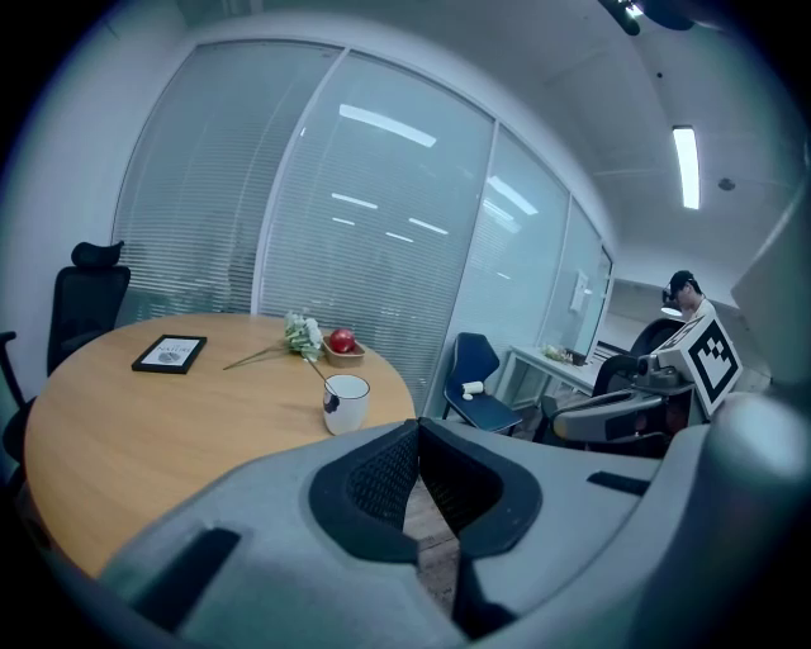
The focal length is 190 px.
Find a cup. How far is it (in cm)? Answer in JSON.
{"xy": [344, 404], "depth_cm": 27.5}
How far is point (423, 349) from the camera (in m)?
1.191
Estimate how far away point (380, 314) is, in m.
1.026
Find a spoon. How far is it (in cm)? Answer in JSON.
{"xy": [313, 369], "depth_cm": 48.7}
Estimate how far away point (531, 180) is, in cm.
116.2
